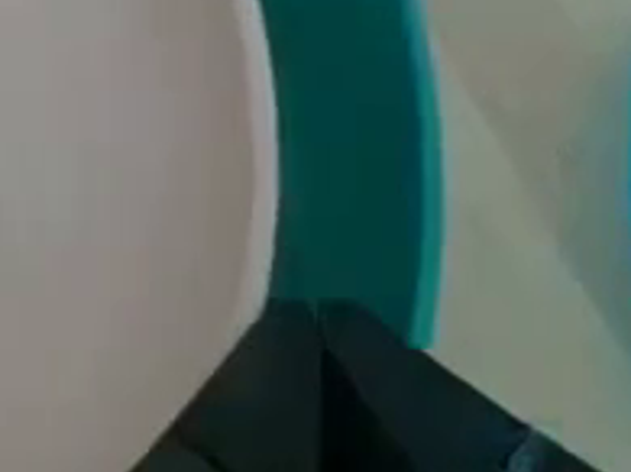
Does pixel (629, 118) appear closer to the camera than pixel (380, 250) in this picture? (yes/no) No.
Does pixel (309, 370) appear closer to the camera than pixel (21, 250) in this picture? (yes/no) Yes.
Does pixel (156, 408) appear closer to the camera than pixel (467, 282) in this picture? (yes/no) Yes.
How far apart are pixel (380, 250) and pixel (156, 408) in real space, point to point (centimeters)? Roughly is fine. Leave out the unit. 4
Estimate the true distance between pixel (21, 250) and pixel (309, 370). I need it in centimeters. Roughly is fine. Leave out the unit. 6
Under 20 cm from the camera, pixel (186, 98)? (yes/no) Yes.
